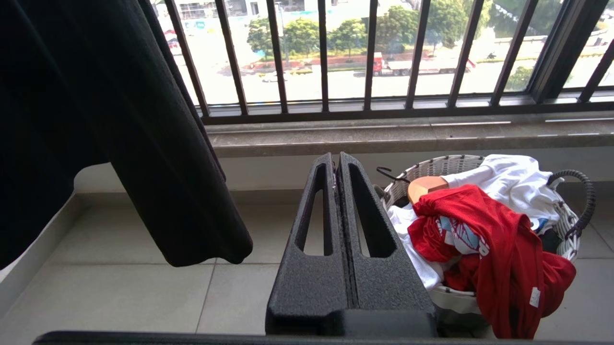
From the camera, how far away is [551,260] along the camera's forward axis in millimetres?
531

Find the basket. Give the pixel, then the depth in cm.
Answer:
[431,167], 76.2 cm

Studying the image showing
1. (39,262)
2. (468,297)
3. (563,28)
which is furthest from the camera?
(39,262)

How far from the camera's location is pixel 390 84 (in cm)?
93.8

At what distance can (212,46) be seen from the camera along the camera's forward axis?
875 millimetres

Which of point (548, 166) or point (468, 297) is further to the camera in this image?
point (548, 166)

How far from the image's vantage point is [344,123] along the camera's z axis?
976mm

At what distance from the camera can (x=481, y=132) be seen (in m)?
0.917

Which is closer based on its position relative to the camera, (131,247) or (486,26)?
(486,26)

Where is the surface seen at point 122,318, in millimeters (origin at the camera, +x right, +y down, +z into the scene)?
(-520, 403, 877)

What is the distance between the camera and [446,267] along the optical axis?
56.4cm

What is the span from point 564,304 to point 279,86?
966 millimetres

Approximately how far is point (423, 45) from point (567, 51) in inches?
15.67

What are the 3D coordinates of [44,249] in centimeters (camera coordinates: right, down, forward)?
(-87.2, 24.4, 103.3)

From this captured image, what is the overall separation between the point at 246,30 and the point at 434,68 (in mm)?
541

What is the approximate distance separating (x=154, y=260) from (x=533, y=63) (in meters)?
1.311

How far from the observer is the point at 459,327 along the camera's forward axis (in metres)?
0.691

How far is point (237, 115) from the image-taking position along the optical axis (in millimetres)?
972
